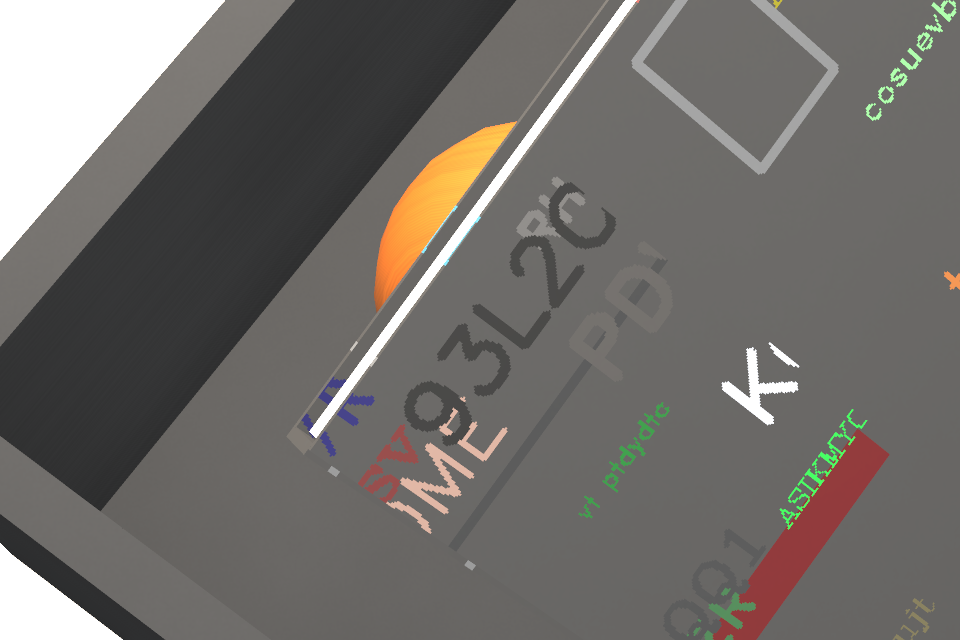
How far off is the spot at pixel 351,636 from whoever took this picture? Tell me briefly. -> Estimated at 48.1 centimeters.
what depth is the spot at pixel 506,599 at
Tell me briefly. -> 48.4 centimeters, roughly.
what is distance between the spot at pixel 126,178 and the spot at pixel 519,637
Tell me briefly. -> About 15.4 centimeters apart.
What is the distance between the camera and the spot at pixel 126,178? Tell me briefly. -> Roughly 39.1 centimeters from the viewpoint.
